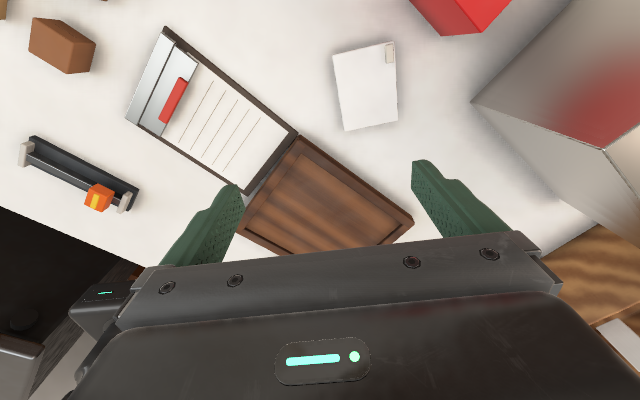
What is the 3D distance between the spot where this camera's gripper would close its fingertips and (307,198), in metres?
0.239

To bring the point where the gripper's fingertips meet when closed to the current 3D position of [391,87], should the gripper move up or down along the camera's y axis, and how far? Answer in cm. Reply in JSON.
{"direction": "up", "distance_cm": 13.5}

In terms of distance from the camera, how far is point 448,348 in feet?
0.160

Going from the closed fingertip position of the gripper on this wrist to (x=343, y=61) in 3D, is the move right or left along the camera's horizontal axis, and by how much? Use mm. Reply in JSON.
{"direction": "right", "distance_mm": 26}

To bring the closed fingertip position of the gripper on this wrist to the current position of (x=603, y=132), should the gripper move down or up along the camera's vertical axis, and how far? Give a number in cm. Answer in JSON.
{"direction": "up", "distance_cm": 4.1}

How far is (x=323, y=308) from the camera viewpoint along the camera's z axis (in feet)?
0.206

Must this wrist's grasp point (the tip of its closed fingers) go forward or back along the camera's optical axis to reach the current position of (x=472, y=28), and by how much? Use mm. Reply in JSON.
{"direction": "forward", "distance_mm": 69}

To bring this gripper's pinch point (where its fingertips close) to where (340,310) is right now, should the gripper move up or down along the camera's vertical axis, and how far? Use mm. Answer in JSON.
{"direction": "down", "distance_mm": 36}

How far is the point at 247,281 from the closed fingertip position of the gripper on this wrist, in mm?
100

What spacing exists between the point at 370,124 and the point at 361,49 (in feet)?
0.297

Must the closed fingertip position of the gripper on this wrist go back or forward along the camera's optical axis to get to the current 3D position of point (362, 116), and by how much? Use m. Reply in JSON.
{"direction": "forward", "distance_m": 0.175}

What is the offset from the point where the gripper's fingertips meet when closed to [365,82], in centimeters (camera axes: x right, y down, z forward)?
(5.5, -14.0, 15.3)

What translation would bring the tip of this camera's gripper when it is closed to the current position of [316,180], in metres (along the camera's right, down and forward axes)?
(-0.008, -0.021, 0.221)

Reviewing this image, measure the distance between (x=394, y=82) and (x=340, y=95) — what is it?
0.228 feet

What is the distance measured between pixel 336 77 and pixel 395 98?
0.268 ft

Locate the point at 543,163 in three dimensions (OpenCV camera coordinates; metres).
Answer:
(0.287, -0.047, 0.322)

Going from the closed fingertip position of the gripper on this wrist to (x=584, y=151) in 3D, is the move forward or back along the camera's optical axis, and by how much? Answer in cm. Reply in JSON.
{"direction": "forward", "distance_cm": 4.1}

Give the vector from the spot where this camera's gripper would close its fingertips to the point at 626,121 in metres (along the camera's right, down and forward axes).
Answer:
(0.216, -0.047, 0.015)

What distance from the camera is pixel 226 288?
71 mm

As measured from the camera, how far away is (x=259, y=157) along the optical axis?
37.9 centimetres
